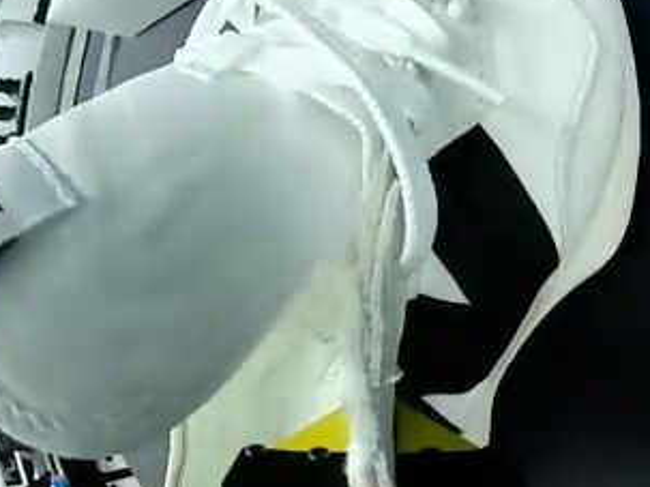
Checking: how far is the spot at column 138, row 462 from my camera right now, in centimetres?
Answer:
59.3 cm
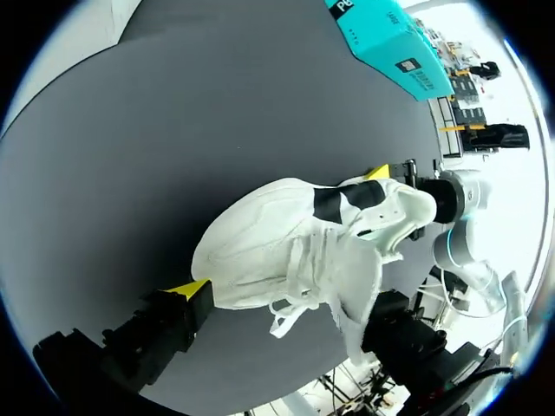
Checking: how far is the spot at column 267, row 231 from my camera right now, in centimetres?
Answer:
14.5 cm
